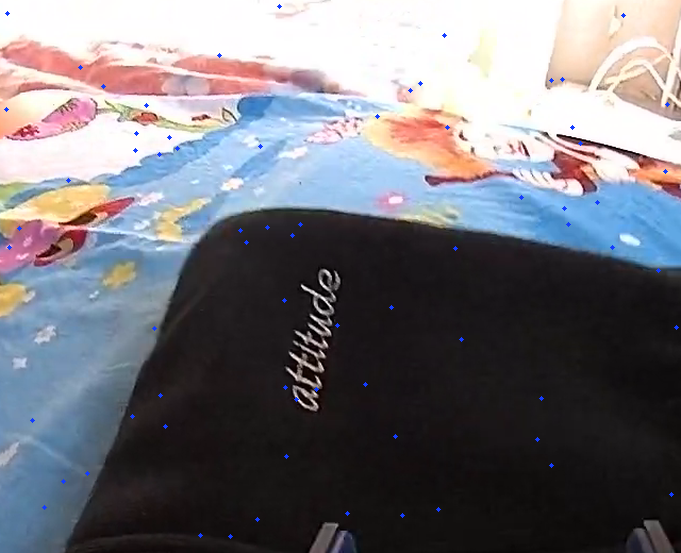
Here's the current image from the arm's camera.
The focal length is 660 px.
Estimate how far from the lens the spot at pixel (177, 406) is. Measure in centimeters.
It's 17.4 cm away.
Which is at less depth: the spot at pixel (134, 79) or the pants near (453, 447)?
That would be the pants near (453, 447).
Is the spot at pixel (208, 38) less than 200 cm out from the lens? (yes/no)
yes
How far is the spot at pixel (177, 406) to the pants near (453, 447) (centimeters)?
Approximately 7.6 cm.
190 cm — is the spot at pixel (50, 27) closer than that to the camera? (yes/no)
yes
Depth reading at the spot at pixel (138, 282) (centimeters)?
Close to 31.1 cm.
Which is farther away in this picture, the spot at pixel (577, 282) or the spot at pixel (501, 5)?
The spot at pixel (501, 5) sits farther back.
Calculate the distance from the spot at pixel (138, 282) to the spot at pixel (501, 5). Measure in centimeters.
About 69.4 cm, straight-line.
